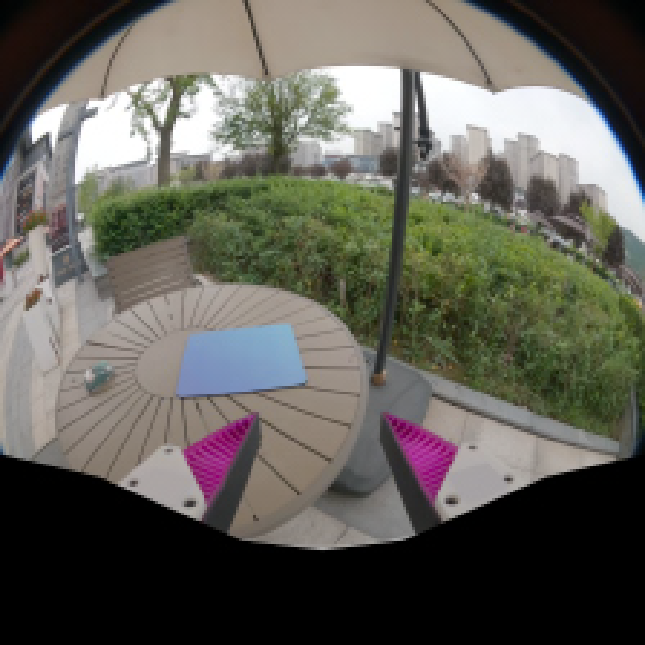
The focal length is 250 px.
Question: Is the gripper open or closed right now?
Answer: The gripper is open, with its two fingers apart.

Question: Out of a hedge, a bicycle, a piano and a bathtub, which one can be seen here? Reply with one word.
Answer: Hedge

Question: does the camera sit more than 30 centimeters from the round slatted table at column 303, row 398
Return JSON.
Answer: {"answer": true}

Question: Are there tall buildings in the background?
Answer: Yes, there are tall buildings in the distance.

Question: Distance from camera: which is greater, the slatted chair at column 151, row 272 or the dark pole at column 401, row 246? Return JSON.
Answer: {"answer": "slatted chair"}

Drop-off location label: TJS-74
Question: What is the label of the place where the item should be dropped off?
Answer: TJS-74

